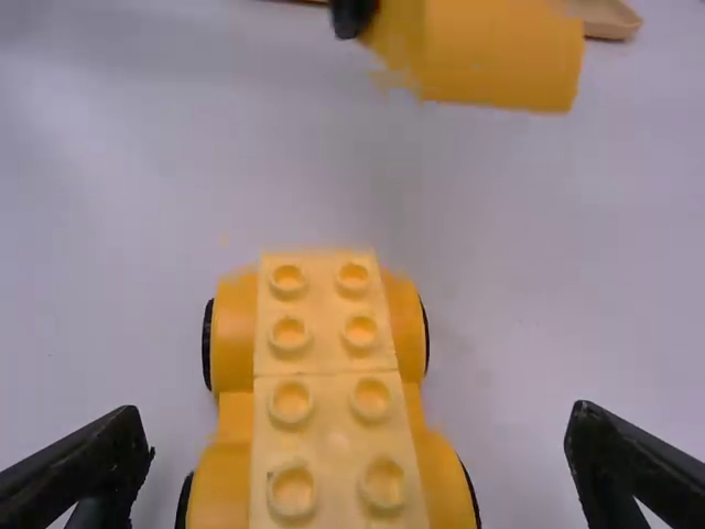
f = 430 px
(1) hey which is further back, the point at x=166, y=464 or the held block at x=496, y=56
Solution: the point at x=166, y=464
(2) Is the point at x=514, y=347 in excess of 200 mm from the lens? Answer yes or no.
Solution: no
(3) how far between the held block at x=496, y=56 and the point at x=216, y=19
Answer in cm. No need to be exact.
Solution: 33 cm
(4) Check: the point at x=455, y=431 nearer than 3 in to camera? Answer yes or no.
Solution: no
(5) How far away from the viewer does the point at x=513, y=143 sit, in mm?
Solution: 246 mm
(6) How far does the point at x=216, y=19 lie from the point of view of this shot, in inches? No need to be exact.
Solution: 13 in
